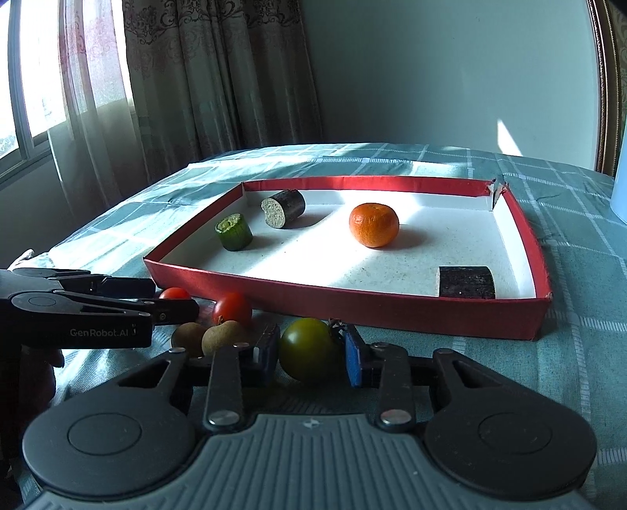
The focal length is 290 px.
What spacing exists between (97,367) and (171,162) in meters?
0.985

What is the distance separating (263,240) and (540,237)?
0.285m

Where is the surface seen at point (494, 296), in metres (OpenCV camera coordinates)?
(0.104, 0.020, 0.143)

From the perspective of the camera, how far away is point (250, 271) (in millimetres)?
251

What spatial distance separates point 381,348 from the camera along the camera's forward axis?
9.4 centimetres

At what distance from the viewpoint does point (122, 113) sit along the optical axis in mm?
755

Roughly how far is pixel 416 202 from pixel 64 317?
12.68 inches

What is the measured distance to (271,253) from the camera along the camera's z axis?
270 mm

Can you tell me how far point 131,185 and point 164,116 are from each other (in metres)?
0.279

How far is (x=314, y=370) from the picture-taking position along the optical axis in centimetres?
12.4

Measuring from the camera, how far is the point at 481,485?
0.033 meters

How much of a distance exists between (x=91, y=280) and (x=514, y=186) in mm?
508

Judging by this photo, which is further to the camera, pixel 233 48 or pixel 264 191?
pixel 233 48

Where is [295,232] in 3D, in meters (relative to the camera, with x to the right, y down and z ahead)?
(-0.016, -0.029, 0.297)

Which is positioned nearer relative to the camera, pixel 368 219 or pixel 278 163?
pixel 368 219

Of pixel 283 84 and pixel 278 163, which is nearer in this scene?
pixel 278 163

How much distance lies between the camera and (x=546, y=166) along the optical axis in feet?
1.313

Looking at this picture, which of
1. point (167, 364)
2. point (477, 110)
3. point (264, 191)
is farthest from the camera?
point (477, 110)

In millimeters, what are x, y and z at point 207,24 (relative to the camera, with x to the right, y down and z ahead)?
(-375, -854, 747)

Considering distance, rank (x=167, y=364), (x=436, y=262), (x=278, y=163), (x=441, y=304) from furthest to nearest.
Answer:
(x=278, y=163) > (x=436, y=262) > (x=441, y=304) > (x=167, y=364)

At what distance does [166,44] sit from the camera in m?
0.729

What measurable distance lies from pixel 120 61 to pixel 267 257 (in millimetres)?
983

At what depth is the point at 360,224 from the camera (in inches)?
9.53
